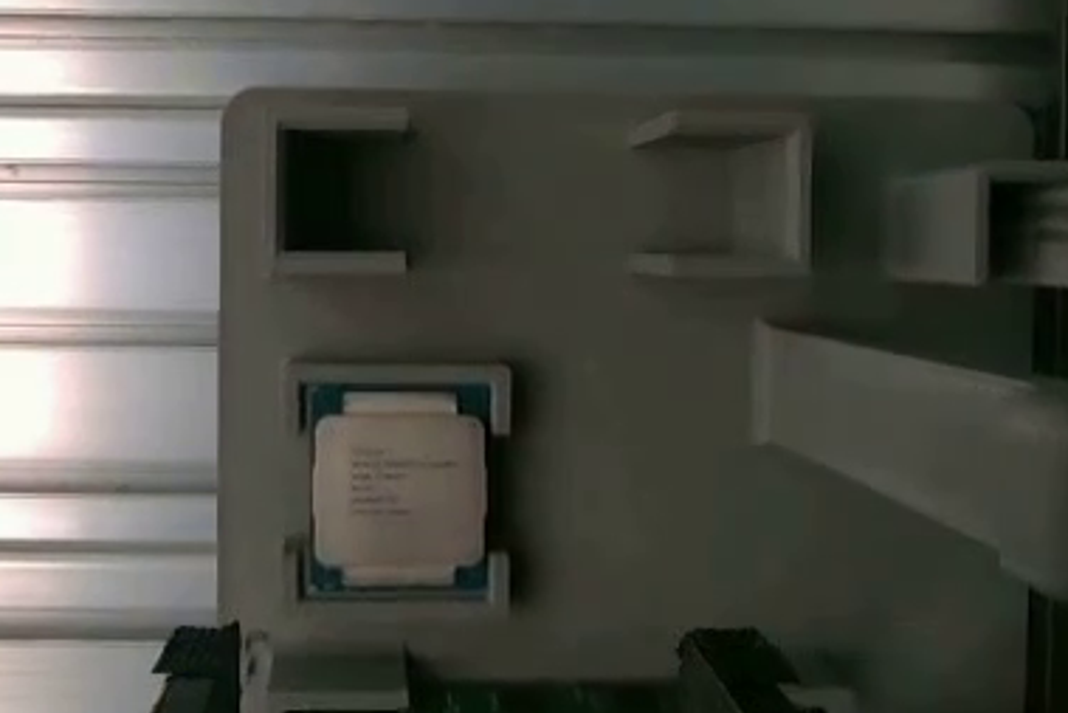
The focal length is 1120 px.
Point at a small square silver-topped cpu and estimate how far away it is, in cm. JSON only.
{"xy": [401, 460], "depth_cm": 27.7}
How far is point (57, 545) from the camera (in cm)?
29.8
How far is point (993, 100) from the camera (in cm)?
30.0
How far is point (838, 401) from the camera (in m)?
0.24
